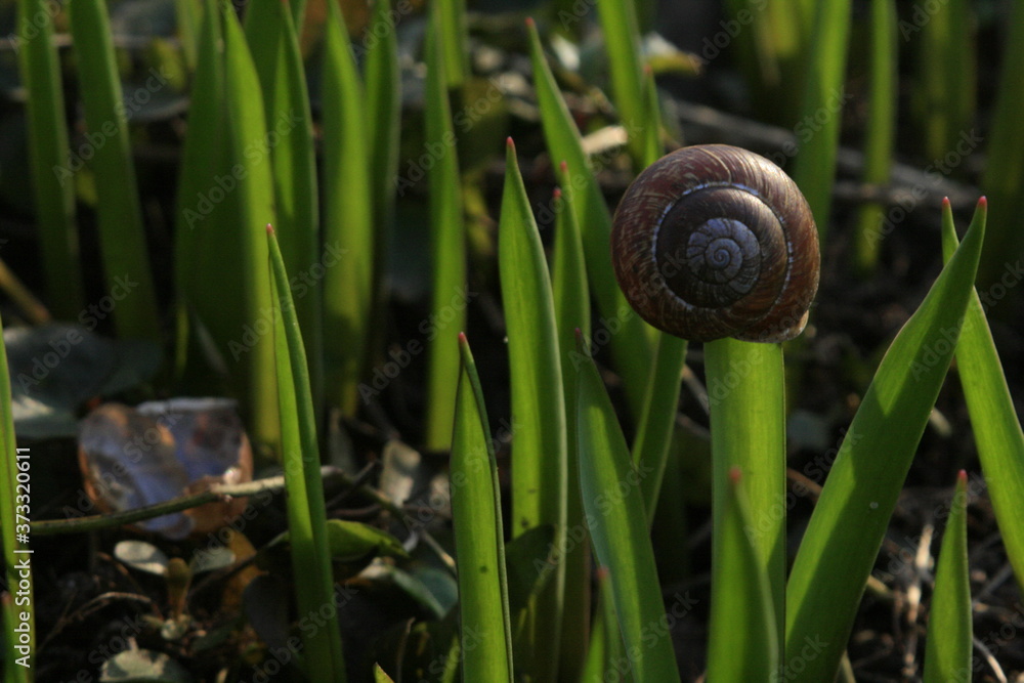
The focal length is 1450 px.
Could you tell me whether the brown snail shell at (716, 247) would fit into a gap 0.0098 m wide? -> No
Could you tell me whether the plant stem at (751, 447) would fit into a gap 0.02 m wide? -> Yes
